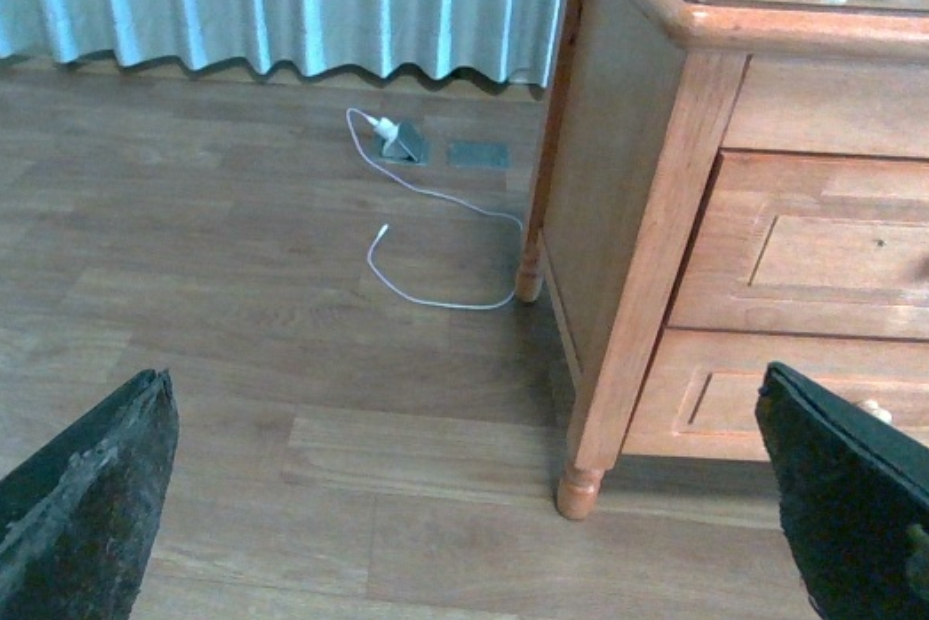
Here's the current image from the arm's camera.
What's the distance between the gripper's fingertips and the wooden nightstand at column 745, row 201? Approximately 44.8 centimeters.
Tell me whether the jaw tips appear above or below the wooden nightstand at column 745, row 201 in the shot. Below.
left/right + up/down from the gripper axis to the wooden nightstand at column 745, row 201 23.5 centimeters right, then 13.7 centimeters down.
